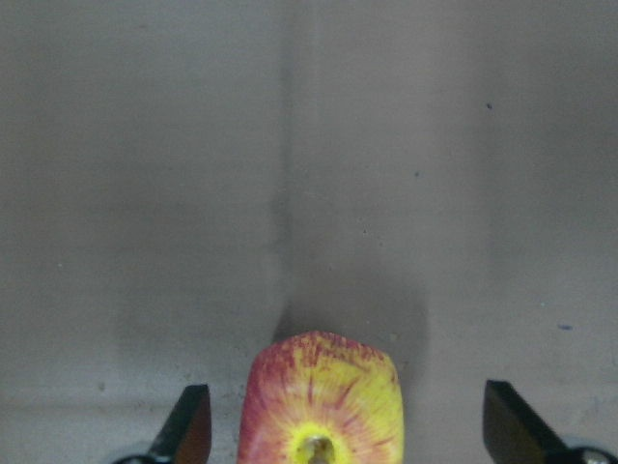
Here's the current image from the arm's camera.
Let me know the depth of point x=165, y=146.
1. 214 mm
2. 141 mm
1. 214 mm
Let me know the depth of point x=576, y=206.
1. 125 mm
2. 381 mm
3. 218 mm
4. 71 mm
3. 218 mm
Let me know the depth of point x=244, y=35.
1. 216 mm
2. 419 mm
1. 216 mm
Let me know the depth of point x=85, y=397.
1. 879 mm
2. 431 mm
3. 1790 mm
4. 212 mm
4. 212 mm
